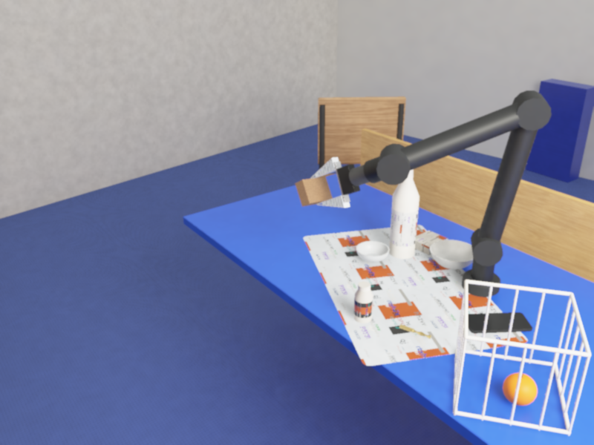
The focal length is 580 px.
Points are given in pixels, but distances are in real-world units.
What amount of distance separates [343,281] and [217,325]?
1102 mm

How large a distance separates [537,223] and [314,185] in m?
0.780

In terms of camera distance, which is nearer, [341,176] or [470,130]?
[470,130]

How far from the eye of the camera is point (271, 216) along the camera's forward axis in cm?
199.7

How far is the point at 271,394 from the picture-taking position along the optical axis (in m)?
2.159

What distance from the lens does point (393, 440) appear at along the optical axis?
1950 mm

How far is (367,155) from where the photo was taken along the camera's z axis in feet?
7.880

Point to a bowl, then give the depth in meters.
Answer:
(452, 254), 1.721 meters

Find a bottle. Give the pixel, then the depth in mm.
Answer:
(363,302), 1403 mm

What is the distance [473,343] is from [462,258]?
39.9 cm

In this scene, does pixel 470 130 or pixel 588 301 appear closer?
pixel 470 130

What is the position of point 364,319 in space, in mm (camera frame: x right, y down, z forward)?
(165, 238, 1423)

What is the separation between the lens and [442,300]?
4.971ft

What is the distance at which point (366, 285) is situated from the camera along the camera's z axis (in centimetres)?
140.3

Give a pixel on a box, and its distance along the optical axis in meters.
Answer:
(313, 190), 1.522 meters

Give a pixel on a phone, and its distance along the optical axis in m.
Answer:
(498, 322), 1.410 m

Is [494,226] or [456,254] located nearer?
[494,226]

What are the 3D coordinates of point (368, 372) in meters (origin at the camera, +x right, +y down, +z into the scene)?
(0.280, 0.587, 2.263)

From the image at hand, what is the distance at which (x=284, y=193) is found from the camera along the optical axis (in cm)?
218.2

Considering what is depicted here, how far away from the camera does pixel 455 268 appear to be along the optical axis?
164.0cm

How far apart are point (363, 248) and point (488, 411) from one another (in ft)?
2.243
